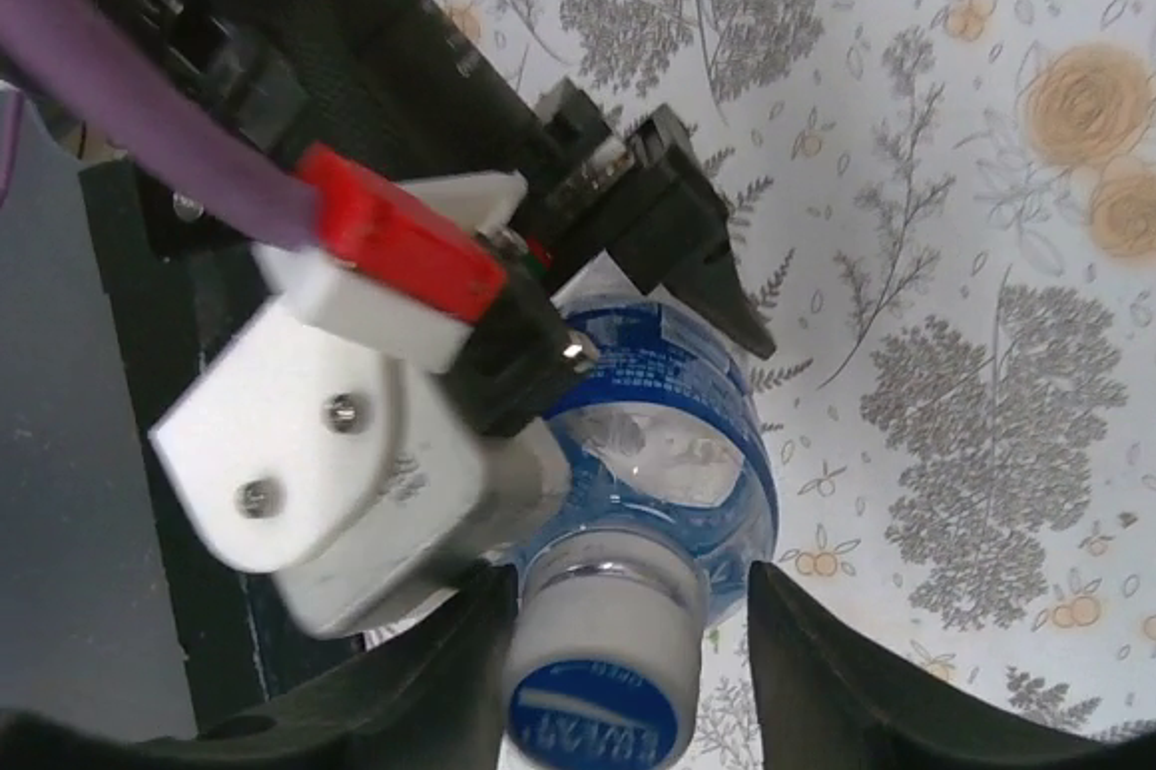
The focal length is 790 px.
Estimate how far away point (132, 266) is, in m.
0.408
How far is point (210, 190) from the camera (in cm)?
7.1
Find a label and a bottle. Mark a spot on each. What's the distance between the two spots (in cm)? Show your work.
Label: pixel (586, 719), depth: about 11.2 cm
Bottle: pixel (662, 525), depth: about 14.5 cm
Offset in the image plane: about 2.8 cm
Depth offset = 14.5 - 11.2 = 3.3 cm
Straight-line distance = sqrt(offset in the image plane^2 + depth offset^2) = sqrt(2.8^2 + 3.3^2) = 4.3 cm
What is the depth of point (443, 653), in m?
0.098
